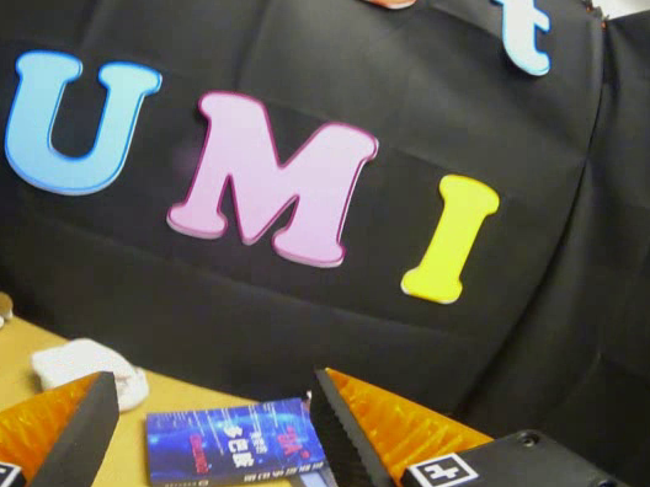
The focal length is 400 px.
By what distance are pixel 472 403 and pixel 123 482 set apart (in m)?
0.892

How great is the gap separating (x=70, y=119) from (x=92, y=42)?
203mm

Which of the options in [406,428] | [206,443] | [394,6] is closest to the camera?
[406,428]

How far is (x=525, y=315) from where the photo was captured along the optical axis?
93.8 cm

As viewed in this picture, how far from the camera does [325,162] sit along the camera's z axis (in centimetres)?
76.9

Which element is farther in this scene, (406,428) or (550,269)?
(550,269)

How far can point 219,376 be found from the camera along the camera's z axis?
2.746 ft

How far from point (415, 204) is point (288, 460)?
0.587 meters

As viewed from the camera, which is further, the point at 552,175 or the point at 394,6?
the point at 552,175

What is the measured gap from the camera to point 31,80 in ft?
2.059

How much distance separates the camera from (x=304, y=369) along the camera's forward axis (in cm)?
86.2

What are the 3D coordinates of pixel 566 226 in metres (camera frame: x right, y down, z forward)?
(0.626, -0.031, 0.895)

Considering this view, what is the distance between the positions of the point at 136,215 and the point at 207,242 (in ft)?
0.518

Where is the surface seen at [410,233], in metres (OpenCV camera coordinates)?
(0.179, -0.022, 0.829)

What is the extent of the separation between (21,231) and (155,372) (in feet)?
1.569

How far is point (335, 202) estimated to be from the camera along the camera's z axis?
78.9 centimetres

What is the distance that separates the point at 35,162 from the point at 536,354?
4.223 feet

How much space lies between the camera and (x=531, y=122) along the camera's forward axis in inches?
32.35

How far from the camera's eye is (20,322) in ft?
2.190

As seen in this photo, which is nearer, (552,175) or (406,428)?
(406,428)

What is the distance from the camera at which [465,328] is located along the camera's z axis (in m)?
0.911

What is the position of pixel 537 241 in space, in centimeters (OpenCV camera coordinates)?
(52.5, 0.6, 89.1)

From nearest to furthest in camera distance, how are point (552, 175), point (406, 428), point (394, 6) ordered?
point (406, 428) < point (394, 6) < point (552, 175)
